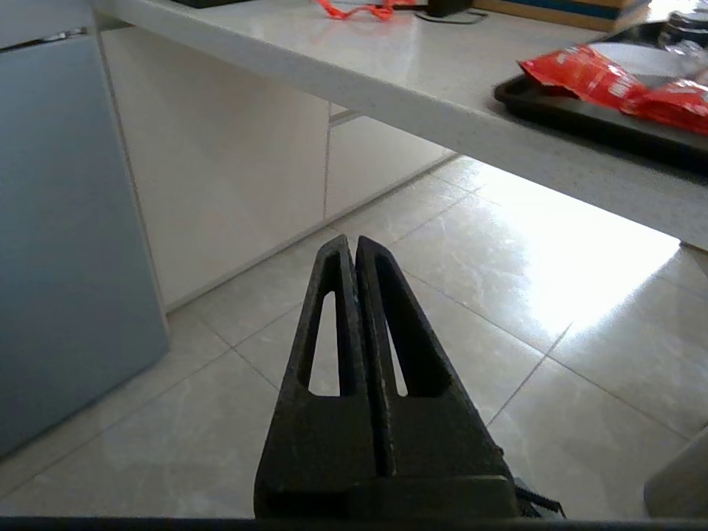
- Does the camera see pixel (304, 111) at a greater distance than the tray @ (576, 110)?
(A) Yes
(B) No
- (A)
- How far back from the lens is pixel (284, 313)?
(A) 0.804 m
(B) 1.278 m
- (B)
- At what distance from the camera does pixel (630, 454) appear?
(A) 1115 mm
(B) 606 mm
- (A)
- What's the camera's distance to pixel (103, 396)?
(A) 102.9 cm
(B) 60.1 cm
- (A)
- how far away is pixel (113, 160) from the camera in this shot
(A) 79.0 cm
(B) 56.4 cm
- (A)
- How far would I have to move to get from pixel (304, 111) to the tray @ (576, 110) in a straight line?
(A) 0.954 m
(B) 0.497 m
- (A)
